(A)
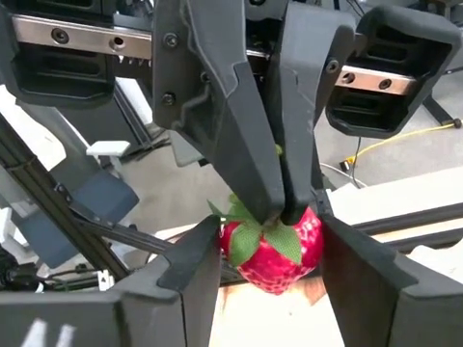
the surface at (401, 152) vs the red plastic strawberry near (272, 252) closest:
The red plastic strawberry near (272, 252).
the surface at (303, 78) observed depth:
0.104 m.
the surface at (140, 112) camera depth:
3.373 m.
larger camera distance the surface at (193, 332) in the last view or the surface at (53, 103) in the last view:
The surface at (53, 103) in the last view.
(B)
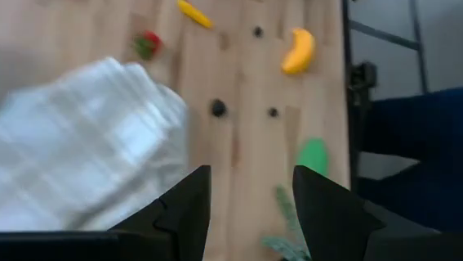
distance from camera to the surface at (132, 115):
0.346 m.
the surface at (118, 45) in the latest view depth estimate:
0.383 m.
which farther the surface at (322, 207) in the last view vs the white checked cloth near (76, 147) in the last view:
The white checked cloth near (76, 147) in the last view.
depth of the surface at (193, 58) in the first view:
0.115 m.
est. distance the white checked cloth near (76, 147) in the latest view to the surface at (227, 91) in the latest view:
0.227 m.
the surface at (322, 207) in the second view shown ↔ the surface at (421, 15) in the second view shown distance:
2.904 m.
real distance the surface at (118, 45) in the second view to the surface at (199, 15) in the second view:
0.135 m.
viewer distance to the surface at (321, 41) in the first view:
0.110 m.
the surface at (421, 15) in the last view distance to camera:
2.265 m.
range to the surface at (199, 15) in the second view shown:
0.427 m.
